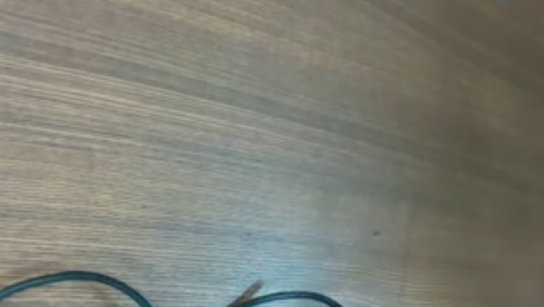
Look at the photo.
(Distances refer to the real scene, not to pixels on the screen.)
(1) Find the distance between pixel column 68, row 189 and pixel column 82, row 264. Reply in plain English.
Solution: The segment joining pixel column 68, row 189 and pixel column 82, row 264 has a length of 5.0 cm.
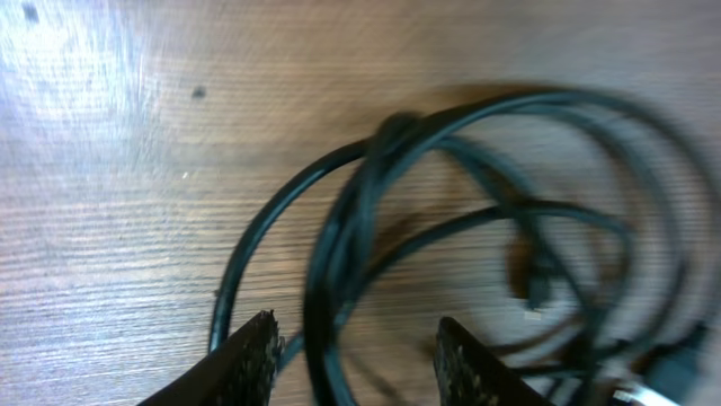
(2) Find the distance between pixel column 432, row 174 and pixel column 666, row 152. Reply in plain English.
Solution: The segment joining pixel column 432, row 174 and pixel column 666, row 152 has a length of 10.3 cm.
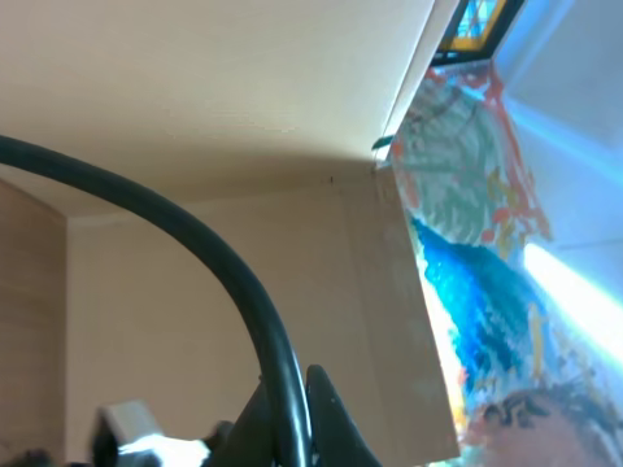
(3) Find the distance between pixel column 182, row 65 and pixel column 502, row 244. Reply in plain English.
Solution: The segment joining pixel column 182, row 65 and pixel column 502, row 244 has a length of 235.1 cm.
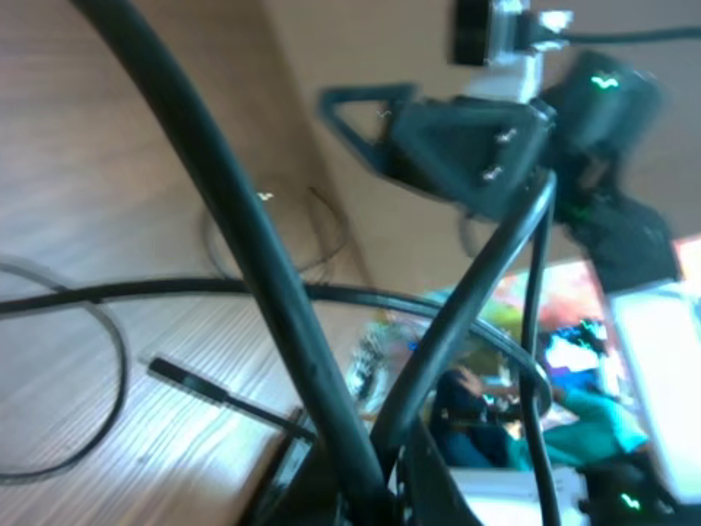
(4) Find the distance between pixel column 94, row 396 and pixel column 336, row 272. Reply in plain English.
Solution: The segment joining pixel column 94, row 396 and pixel column 336, row 272 has a length of 48.3 cm.
